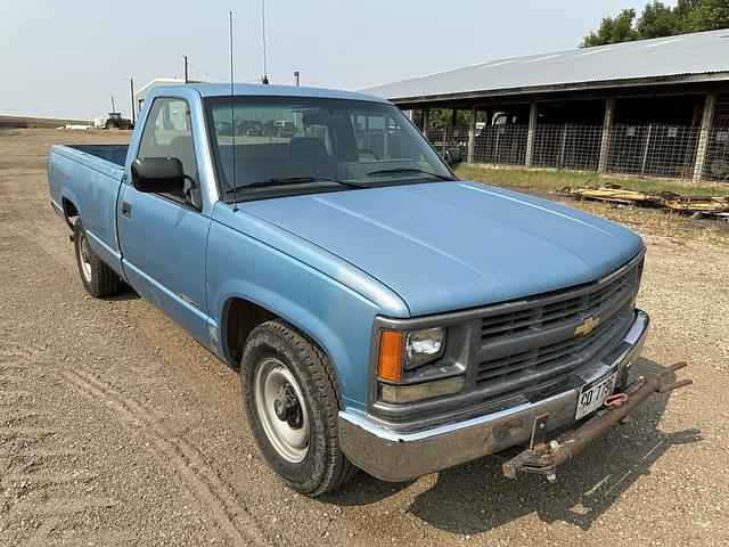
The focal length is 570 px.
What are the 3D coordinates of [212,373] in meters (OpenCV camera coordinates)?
(-1.06, 0.70, 3.99)

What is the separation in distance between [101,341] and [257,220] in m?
2.51

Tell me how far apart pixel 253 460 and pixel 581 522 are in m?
1.64

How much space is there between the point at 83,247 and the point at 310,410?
4.03 m

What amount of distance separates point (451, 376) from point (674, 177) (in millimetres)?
16691

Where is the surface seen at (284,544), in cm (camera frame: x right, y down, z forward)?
(-35, 116, 245)

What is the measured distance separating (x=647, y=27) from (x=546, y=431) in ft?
168

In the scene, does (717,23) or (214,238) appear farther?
(717,23)

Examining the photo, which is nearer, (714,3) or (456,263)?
(456,263)

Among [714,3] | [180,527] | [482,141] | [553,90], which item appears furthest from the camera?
[714,3]

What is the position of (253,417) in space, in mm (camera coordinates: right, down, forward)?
(-577, 748, 2961)

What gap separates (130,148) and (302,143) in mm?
1500

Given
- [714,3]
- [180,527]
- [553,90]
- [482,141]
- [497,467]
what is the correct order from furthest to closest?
[714,3] > [482,141] > [553,90] > [497,467] > [180,527]

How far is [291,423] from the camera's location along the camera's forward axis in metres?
2.76

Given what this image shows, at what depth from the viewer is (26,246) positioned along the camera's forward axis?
7.58 m

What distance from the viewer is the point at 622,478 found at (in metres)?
2.94

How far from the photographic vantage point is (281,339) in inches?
99.3

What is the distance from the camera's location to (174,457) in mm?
3027

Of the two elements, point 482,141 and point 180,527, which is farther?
point 482,141

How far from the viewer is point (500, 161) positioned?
834 inches

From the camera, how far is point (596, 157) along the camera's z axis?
18.8 meters

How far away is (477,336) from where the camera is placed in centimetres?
214

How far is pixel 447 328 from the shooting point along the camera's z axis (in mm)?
2139
